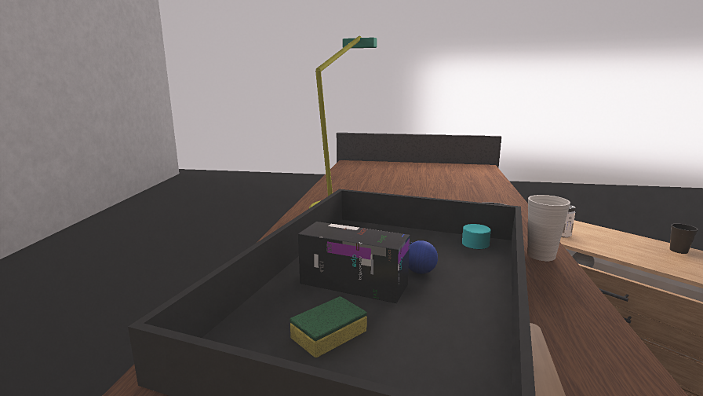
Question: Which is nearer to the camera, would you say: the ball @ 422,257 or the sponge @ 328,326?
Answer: Closer: the sponge

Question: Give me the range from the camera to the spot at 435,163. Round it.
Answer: Looks like 65 inches.

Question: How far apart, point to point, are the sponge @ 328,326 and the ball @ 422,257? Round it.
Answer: It comes to 9 inches.

